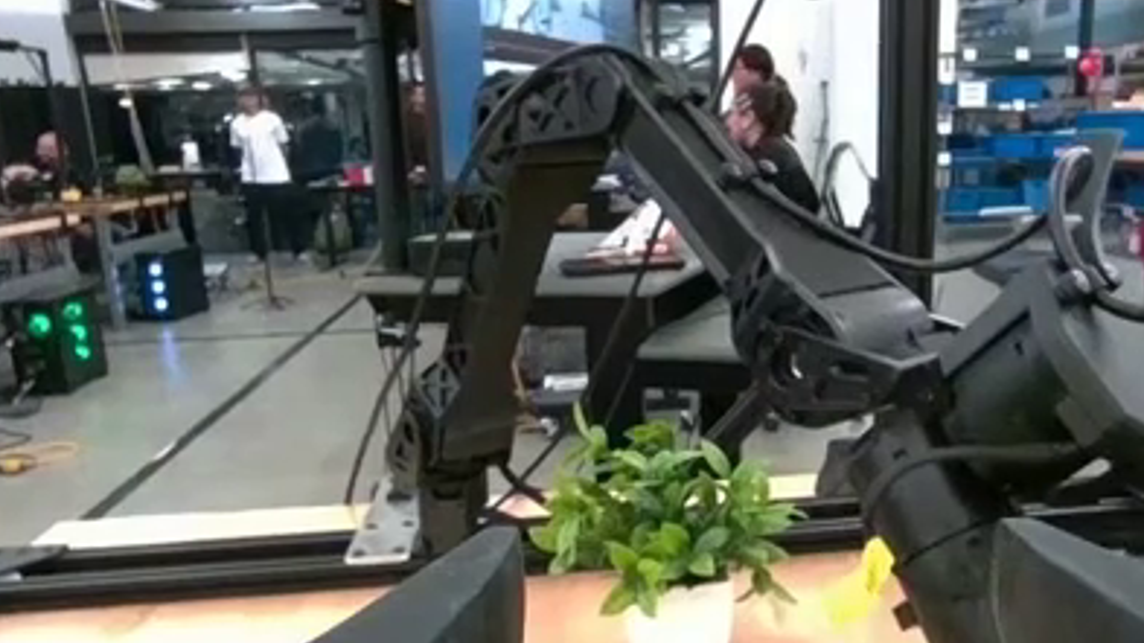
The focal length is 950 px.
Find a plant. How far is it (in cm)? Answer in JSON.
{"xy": [668, 519], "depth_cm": 56.0}
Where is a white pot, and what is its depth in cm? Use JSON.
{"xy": [679, 641], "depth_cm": 58.8}
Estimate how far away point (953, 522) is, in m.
0.351
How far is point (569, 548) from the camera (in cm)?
56.2
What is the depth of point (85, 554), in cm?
77.0
